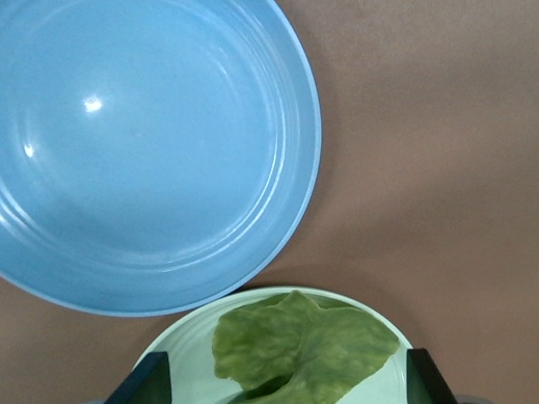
### in the photo, does the wrinkly green lettuce have to go down or up to get to the blue plate near 151,114?
Up.

### Is the blue plate near 151,114 to the right of the wrinkly green lettuce or to the left of it, in the image?
Left.

